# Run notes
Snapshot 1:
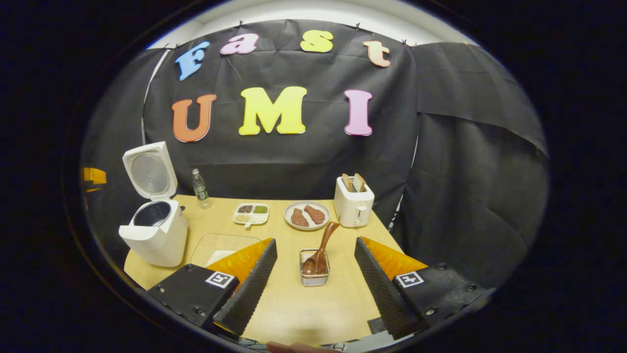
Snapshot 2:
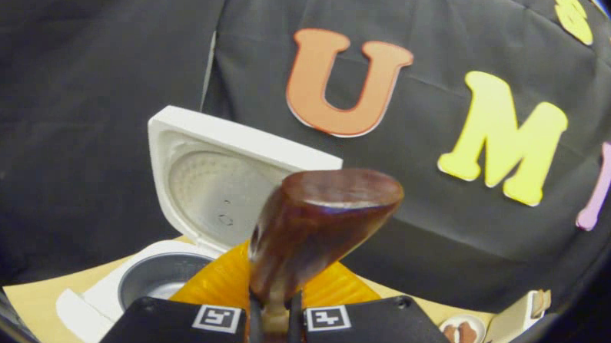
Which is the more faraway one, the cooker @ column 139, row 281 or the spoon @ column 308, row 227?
The cooker.
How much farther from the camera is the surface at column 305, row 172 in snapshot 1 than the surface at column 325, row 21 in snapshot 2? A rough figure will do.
339 millimeters.
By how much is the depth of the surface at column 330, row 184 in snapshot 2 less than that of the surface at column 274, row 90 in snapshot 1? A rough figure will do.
634 millimeters.
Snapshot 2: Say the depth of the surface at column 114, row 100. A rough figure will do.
About 597 millimeters.
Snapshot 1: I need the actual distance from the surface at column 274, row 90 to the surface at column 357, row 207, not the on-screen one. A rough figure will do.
About 770 millimeters.
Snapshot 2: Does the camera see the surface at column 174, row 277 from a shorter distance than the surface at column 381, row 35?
Yes.
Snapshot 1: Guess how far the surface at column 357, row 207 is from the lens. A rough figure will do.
About 571 millimeters.
